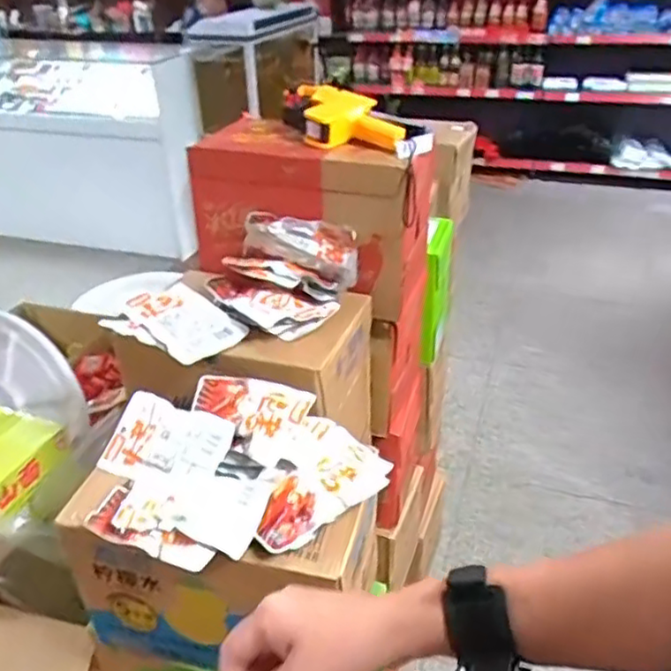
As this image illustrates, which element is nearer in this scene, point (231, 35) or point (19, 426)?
point (19, 426)

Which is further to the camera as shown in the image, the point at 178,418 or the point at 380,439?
the point at 380,439

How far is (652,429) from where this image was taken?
6.499ft

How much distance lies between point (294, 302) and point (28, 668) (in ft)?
2.10

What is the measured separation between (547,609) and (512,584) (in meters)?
0.02

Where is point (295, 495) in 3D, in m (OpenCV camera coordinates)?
(-0.042, 0.167, 0.688)

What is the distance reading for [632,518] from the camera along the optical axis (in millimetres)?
1659

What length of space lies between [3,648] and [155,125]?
217.9 cm

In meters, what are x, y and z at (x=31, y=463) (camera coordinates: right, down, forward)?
(-0.457, 0.192, 0.990)

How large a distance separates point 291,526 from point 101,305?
1304mm

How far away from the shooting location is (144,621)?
2.447 ft

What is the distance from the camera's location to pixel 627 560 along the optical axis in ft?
1.20

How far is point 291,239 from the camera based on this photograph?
0.86m

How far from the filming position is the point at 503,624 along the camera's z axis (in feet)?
1.26

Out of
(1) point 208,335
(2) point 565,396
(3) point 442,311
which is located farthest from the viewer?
(2) point 565,396

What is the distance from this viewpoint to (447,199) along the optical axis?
1.44m

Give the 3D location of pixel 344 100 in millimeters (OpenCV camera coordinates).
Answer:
(13, -326, 911)

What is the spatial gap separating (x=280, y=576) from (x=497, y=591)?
0.31 meters

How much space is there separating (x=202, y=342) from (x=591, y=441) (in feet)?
4.92

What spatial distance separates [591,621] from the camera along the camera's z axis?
14.71 inches

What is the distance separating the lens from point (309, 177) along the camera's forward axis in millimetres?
848

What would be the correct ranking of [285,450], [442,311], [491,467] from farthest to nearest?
[491,467] > [442,311] > [285,450]

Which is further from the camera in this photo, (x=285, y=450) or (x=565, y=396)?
(x=565, y=396)
